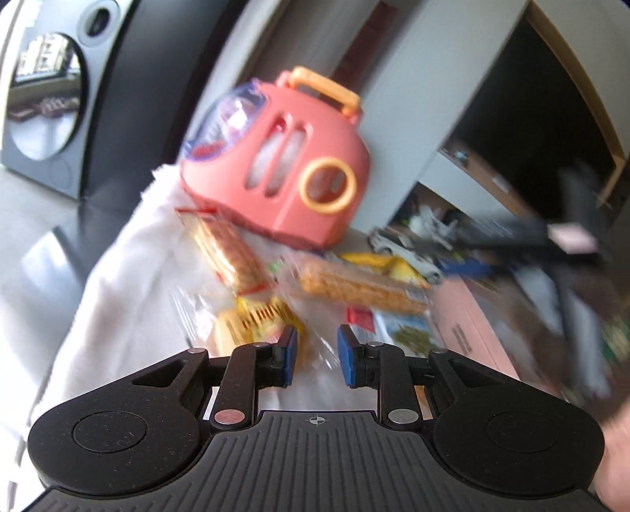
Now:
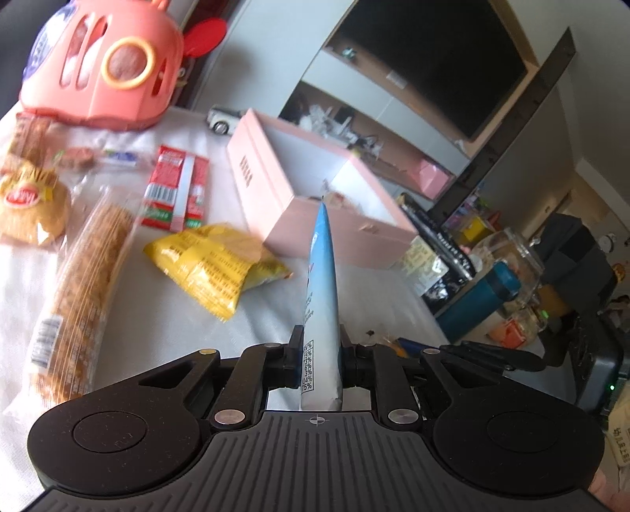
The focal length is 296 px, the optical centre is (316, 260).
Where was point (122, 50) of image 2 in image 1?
[322, 169]
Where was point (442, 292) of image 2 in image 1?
hidden
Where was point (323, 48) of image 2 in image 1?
[439, 150]
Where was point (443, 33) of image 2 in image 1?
[544, 132]
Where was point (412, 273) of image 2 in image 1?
hidden
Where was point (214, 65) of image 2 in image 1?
hidden
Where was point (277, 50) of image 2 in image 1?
[396, 148]
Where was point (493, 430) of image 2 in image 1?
on the gripper
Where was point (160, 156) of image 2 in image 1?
hidden
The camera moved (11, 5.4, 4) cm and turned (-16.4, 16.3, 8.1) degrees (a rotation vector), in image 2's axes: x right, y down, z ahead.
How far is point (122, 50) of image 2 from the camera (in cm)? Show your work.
Same point in image 1: (322, 169)
Lens distortion: too large to triangulate
Depth by eye ≈ 18.9 cm
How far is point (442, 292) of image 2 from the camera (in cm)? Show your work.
Same point in image 1: hidden, so can't triangulate
Depth by eye ≈ 54.8 cm
